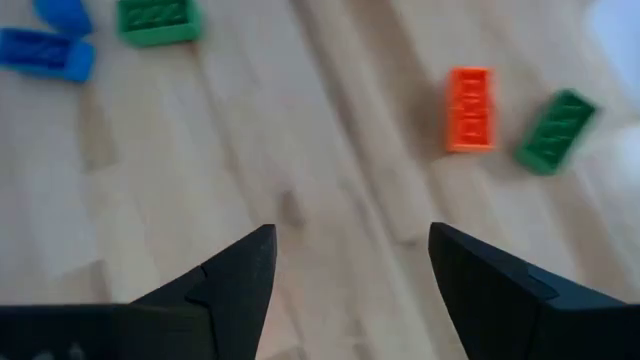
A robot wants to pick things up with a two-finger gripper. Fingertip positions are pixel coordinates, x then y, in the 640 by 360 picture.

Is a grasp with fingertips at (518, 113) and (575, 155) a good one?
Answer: Yes

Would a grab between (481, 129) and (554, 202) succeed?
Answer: No

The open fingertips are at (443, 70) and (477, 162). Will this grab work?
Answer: Yes

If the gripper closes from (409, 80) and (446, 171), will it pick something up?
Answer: No

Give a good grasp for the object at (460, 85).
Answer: [[430, 114], [494, 115]]

